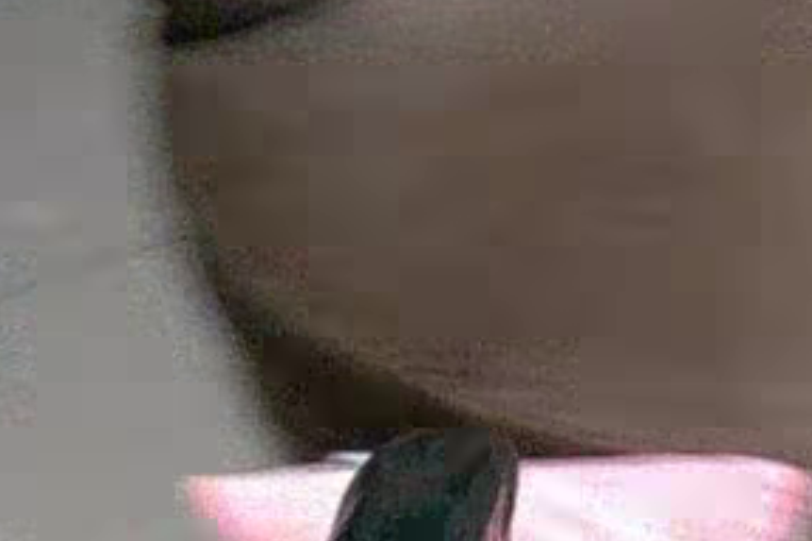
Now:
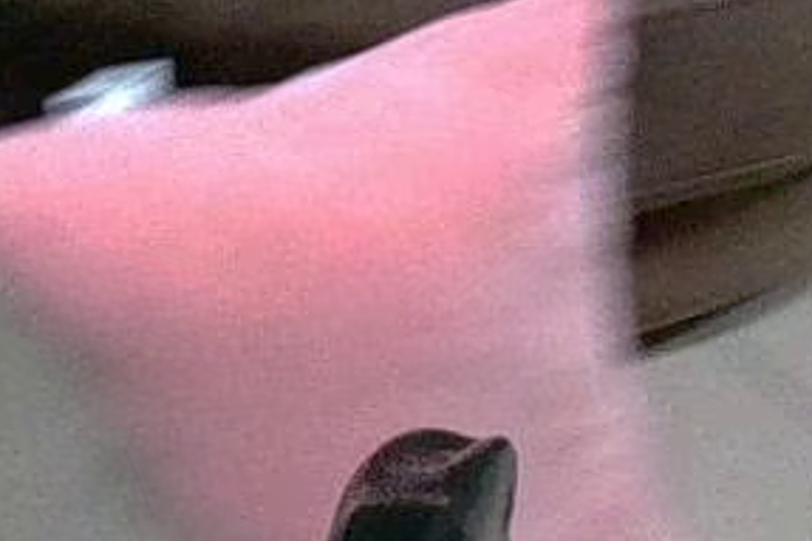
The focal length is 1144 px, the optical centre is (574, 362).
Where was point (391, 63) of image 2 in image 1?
[599, 502]
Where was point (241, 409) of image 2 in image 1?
out of view
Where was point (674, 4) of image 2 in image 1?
out of view
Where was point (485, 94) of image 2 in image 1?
out of view
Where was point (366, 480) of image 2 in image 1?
on the gripper
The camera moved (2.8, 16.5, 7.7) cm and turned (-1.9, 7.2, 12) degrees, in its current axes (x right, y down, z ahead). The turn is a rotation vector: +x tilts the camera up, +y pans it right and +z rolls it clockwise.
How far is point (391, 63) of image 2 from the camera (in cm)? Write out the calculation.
Same point in image 1: (599, 502)
Lens distortion: small
With the camera's turn undone = (599, 502) rotated by (1.9, -7.2, -12) degrees = (481, 471)
Shift in y = 471 − 63 = 408 px
Pixels from centre = 471 − 362 = 109 px
Depth = (focal length × move down − pixels from centre × move ahead) ÷ shift = (1144 × 16.5 − 109 × 7.7) ÷ 408 = (18876 − 839.3) ÷ 408 = 18036.7 ÷ 408 = 44.2 cm
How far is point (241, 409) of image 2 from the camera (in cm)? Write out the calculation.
Same point in image 1: out of view, so can't triangulate
Depth by eye ≈ 46.6 cm
